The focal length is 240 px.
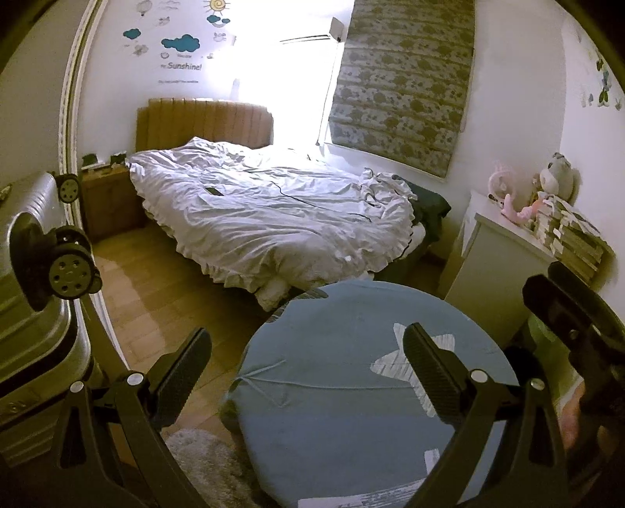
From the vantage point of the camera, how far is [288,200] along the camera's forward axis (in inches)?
52.83

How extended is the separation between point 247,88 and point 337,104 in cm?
105.2

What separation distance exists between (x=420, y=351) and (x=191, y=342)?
9.9 centimetres

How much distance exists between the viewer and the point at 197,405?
70.8 centimetres

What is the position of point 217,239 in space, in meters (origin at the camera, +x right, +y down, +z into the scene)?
(-0.353, -0.084, 0.902)

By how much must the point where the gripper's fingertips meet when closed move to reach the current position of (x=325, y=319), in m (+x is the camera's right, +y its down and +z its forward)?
(0.034, 0.073, 0.307)

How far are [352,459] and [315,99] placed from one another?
274.1 centimetres

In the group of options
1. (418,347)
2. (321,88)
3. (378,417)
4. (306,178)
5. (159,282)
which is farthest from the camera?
(321,88)

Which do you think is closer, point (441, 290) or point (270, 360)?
point (270, 360)

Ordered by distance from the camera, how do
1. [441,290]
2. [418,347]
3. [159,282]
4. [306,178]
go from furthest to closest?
1. [306,178]
2. [441,290]
3. [159,282]
4. [418,347]

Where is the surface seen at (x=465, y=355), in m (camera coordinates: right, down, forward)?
(0.339, 0.203, 0.405)

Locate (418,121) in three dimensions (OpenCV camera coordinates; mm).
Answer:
(936, -1173, 1628)

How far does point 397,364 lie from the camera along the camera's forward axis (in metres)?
0.375

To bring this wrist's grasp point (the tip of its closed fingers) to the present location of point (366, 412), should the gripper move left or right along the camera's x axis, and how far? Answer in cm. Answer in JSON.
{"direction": "right", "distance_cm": 8.7}

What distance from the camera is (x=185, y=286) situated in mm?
1210

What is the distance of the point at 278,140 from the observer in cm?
263.9

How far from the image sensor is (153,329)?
0.926 m

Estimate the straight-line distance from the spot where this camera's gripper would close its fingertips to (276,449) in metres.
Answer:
0.220

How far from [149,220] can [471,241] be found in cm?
210.2

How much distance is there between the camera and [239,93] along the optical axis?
6.954ft

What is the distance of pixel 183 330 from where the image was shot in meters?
0.976

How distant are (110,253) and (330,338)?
167.0 centimetres

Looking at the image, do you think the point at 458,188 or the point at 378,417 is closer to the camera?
the point at 378,417

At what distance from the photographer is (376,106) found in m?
1.788

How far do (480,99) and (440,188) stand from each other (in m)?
0.903

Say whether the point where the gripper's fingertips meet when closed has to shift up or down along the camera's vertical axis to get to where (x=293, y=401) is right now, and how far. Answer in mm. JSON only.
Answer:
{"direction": "down", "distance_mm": 158}
